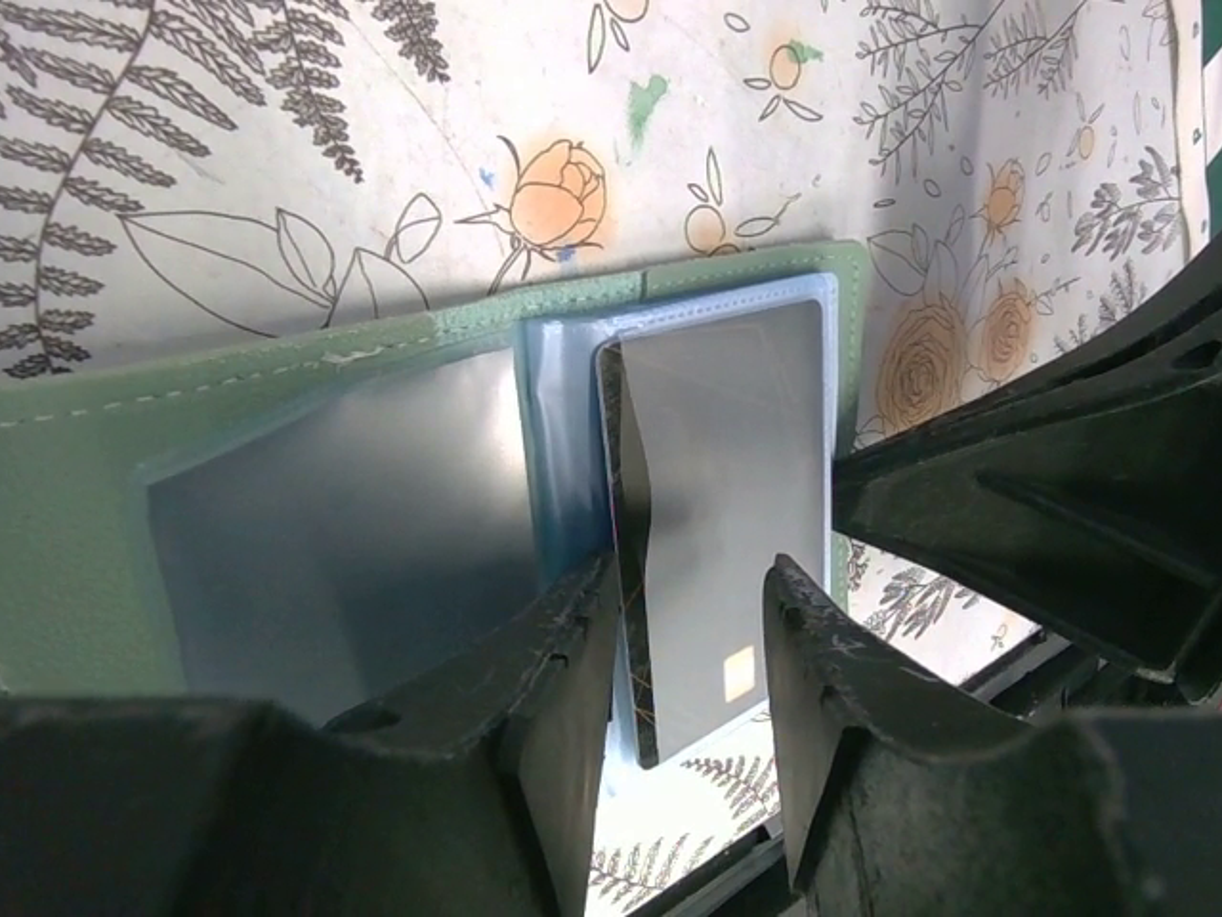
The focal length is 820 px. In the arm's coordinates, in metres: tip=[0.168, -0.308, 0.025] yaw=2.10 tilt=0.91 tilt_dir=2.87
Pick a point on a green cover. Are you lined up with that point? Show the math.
Green cover: pixel (12, 459)
Going straight down, the gripper lands at: (667, 562)
Error right in the picture: about -0.090 m
Error up in the picture: about 0.035 m
Picture right, in the arm's axes = (cos(yaw), sin(yaw)) = (cos(2.10), sin(2.10)) = (-0.505, 0.863)
Picture up, in the arm's axes = (-sin(yaw), cos(yaw)) = (-0.863, -0.505)
Move = error right * picture right + error up * picture up = -0.090 * (-0.505, 0.863) + 0.035 * (-0.863, -0.505) = (0.015, -0.095) m
Target = tip + move = (0.168, -0.308) + (0.015, -0.095) = (0.183, -0.403) m
Length of the move = sqrt(0.015^2 + (-0.095)^2) = 0.096 m
Lined up (within 0.02 m)? 0.096 >= 0.02, so no
